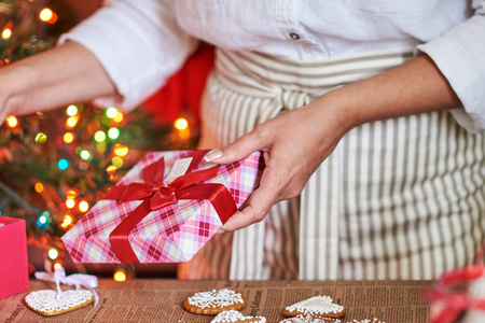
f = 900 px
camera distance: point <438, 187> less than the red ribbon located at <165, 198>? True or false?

false

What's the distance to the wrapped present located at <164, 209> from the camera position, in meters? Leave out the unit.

0.865

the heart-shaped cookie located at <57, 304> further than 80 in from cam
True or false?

false

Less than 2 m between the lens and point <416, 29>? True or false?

true

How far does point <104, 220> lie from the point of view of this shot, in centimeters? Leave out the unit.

88.9

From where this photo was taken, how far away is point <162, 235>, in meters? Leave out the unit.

0.833

